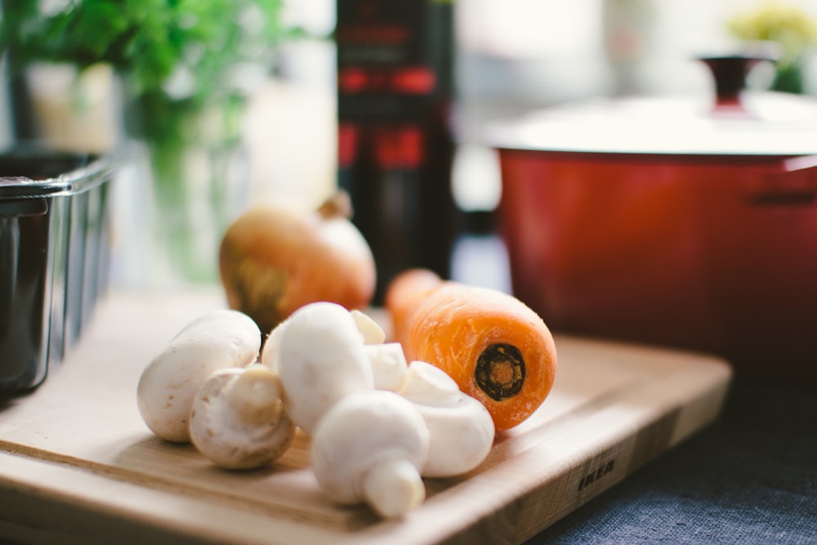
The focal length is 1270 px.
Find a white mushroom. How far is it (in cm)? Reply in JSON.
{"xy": [194, 368], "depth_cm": 43.1}
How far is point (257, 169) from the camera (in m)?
0.703
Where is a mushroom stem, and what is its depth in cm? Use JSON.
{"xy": [394, 488], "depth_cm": 37.2}
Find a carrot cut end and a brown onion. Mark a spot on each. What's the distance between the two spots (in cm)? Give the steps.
Carrot cut end: at (500, 372), depth ≈ 44.5 cm
Brown onion: at (296, 260), depth ≈ 56.3 cm
Gap in the image plane ≈ 9.1 cm
Depth gap = 56.3 − 44.5 = 11.8 cm
Distance = √(gap in the image plane² + depth gap²) = √(9.1² + 11.8²) = 14.9 cm
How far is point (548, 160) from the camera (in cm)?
57.0
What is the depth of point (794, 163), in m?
0.504
